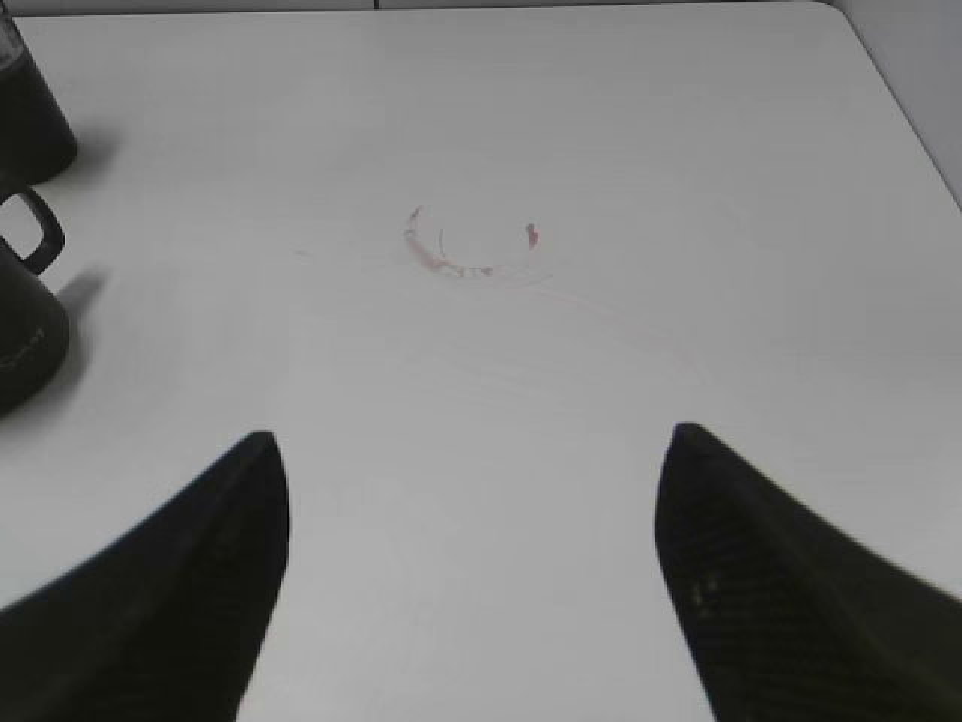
The mug at pixel 35,322 lies roughly 0.34 meters from the fingertips.
